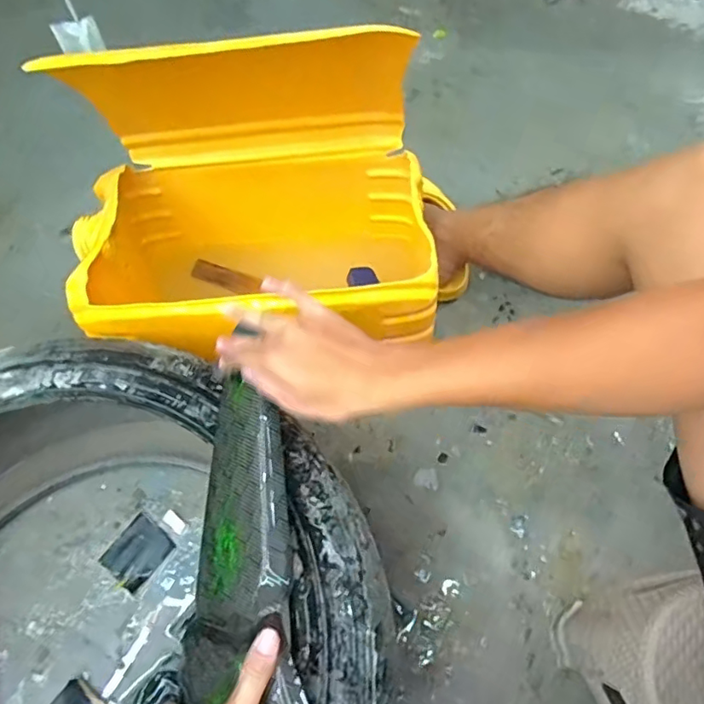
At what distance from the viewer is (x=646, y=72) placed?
3.505ft

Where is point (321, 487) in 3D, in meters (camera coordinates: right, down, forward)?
(-0.026, 0.116, 0.472)

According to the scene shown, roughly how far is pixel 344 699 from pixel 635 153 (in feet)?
3.215

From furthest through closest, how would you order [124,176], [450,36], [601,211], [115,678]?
[450,36], [124,176], [115,678], [601,211]

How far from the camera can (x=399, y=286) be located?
1.850ft

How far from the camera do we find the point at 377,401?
40.5 cm

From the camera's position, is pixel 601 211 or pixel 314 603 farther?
pixel 601 211

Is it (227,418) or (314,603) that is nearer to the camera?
(314,603)

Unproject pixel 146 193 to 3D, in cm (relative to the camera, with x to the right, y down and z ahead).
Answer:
(-26.7, -20.5, 72.0)

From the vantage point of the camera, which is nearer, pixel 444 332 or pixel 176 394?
pixel 176 394

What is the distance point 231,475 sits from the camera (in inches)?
17.97

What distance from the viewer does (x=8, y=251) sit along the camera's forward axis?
3.047 ft

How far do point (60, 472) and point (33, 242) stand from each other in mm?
435

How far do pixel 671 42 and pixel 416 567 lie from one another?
1.135m

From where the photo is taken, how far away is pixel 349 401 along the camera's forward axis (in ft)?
1.352

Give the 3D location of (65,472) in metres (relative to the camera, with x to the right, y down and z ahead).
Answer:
(-0.369, 0.155, 0.714)

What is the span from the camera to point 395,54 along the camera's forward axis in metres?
0.576

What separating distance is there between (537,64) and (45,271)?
3.172ft

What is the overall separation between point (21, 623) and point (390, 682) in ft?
1.389

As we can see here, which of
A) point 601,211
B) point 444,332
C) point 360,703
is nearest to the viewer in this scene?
point 360,703

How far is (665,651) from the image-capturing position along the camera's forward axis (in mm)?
435

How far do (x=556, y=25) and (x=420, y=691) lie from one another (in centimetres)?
120.3

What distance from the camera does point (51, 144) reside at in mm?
1045
